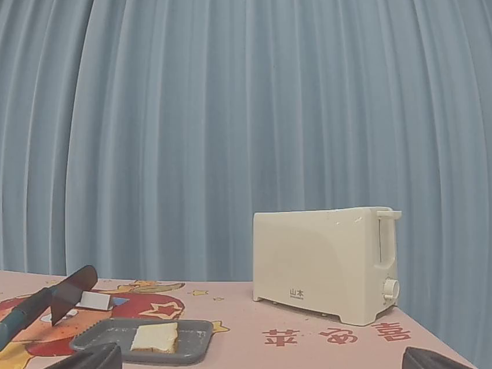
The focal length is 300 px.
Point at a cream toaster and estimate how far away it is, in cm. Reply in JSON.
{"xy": [328, 259], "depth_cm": 41.8}
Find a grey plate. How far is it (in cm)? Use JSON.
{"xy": [119, 331], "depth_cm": 36.3}
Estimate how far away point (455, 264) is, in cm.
114.4
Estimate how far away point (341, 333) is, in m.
0.365
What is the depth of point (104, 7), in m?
1.256
